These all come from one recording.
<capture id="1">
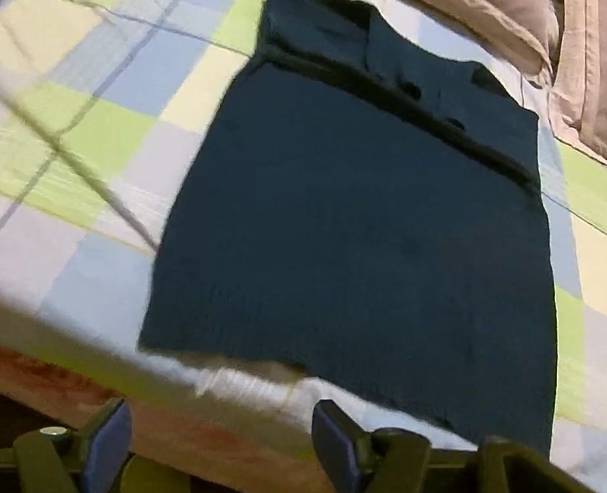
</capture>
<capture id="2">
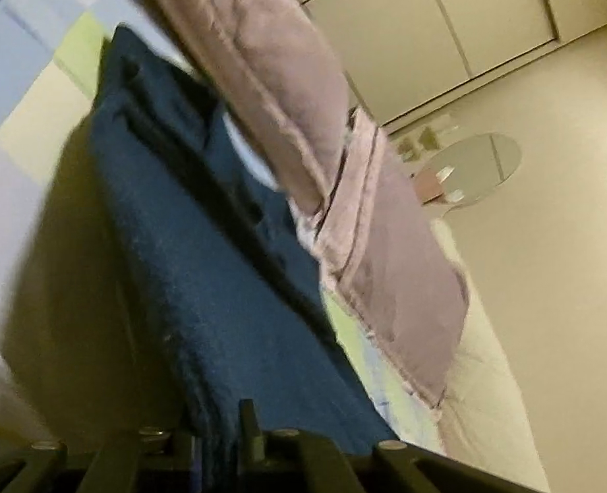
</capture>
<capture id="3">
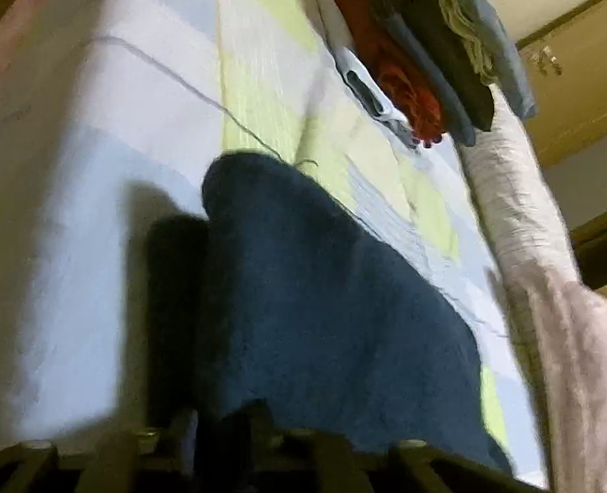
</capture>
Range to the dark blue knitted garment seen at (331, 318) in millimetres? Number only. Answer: 172
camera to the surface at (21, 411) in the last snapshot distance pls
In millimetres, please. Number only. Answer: 127
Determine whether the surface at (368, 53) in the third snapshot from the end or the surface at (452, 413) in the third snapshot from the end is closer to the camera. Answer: surface at (452, 413) in the third snapshot from the end
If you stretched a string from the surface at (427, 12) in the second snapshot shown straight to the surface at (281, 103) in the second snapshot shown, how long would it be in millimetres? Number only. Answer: 1869
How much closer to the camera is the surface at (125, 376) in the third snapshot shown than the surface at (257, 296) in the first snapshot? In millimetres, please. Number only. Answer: 238
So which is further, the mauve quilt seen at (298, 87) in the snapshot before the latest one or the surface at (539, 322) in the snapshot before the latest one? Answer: surface at (539, 322) in the snapshot before the latest one
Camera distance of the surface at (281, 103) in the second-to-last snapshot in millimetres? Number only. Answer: 805
